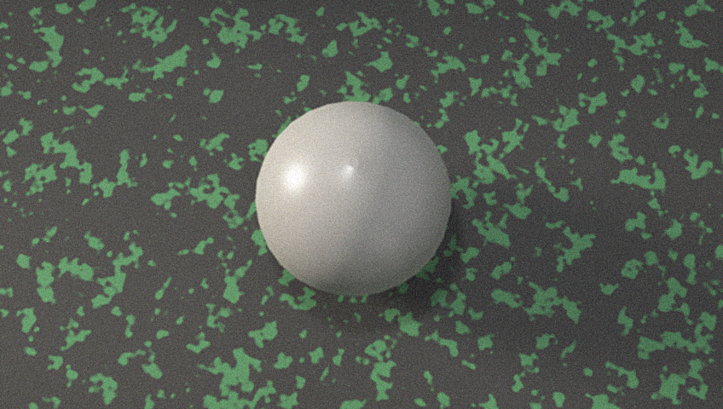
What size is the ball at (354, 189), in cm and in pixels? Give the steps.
True size: about 6.9 cm
Endpoints: (327, 292), (378, 105)
Size in pixels = sqrt((378 - 327)^2 + (292 - 105)^2) = 194 px
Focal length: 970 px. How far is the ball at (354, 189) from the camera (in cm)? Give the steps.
Distance = focal length * true size / size in pixels = 970 * 6.9 / 194 = 34.5 cm
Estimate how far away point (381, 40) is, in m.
0.424
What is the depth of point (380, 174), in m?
0.327
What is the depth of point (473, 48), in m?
0.423
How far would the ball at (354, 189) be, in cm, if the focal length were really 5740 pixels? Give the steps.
Distance = focal length * true size / size in pixels = 5740 * 6.9 / 194 = 204.2 cm
